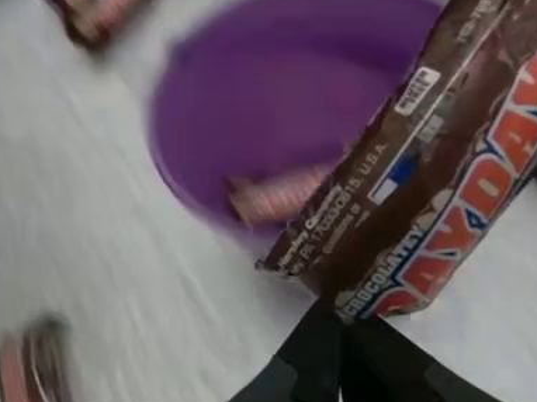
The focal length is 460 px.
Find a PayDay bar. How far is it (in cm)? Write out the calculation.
Pixel: (466, 151)
Edges: (401, 90), (517, 192)
Apparent size = √((517 - 401)² + (192 - 90)²) = 154 px
Actual size ≈ 2.7 cm
Distance from the camera = focal length × actual size / apparent size = 460 × 2.7 / 154 = 8.1 cm
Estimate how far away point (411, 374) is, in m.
0.069
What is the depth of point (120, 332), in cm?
27.9
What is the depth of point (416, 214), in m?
0.079
